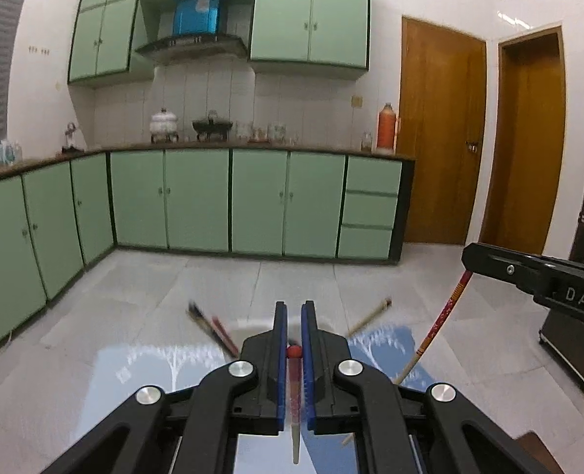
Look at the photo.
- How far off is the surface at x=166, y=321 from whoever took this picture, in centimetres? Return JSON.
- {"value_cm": 134.7}
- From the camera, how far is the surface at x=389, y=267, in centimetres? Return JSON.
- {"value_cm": 209.0}
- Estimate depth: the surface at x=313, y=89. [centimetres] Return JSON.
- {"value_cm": 217.9}
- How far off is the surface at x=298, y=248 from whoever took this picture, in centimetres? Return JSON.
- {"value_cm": 205.0}
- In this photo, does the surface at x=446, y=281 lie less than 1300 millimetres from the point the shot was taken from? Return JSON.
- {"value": false}
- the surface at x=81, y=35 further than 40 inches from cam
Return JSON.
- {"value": true}
